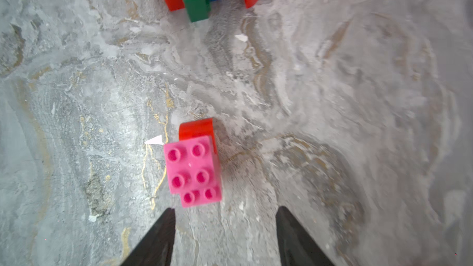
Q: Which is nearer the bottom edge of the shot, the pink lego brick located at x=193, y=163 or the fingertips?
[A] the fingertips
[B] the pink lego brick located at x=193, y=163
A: [A]
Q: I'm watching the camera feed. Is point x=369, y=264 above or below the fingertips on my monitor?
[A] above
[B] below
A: [B]
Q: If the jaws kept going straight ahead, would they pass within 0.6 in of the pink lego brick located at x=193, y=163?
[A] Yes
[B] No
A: [B]
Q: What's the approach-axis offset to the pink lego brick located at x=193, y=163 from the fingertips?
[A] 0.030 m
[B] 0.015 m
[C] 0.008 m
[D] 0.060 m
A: [A]
